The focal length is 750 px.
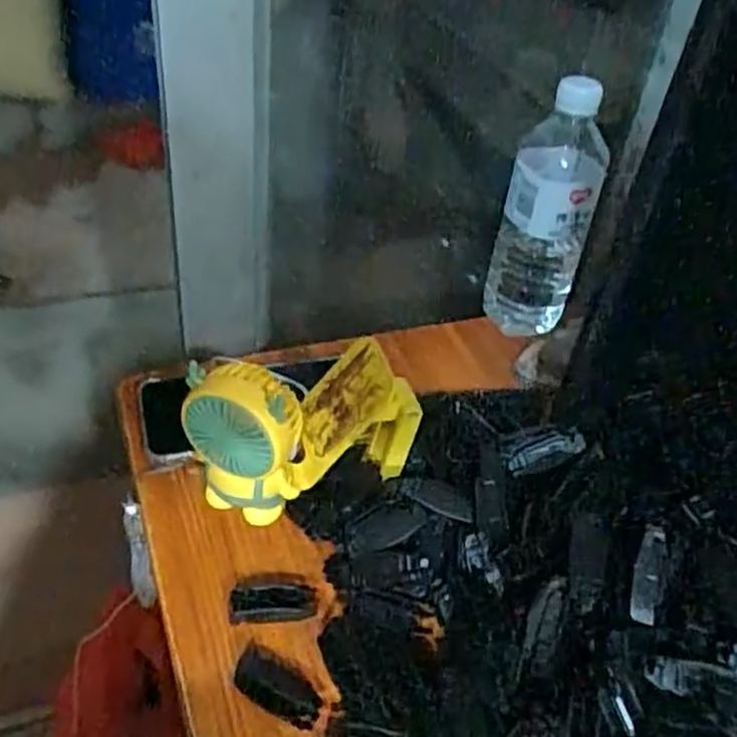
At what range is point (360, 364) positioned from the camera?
0.45 meters

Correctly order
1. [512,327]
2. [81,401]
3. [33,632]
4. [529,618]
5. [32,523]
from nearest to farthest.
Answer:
[529,618] → [512,327] → [33,632] → [32,523] → [81,401]

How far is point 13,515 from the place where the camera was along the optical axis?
3.936ft

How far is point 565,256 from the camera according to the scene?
614 mm

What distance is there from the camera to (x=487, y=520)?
0.43 meters

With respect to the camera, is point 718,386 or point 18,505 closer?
point 718,386

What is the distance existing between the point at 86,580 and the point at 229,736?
82.2 cm

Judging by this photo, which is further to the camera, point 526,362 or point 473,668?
point 526,362

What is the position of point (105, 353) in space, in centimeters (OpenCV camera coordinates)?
(-50.4, -2.8, 143.9)

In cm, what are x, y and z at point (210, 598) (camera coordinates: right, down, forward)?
(-9.1, 13.3, 43.2)

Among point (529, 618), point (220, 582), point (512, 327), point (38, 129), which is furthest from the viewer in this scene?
point (38, 129)

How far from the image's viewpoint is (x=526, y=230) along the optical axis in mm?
599

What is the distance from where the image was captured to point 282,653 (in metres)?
0.41

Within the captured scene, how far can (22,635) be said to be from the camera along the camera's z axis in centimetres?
102.5

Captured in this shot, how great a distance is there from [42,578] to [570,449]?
92.2cm

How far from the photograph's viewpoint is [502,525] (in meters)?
0.42

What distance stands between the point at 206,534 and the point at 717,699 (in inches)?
11.48

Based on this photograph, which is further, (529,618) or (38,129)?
(38,129)

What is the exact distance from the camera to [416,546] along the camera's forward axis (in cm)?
42.0

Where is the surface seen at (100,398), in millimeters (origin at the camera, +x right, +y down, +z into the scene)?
(-501, 55, 1402)

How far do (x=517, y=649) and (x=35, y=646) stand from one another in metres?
0.88

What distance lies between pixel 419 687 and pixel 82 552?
0.91 metres

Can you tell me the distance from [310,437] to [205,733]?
17.2 cm
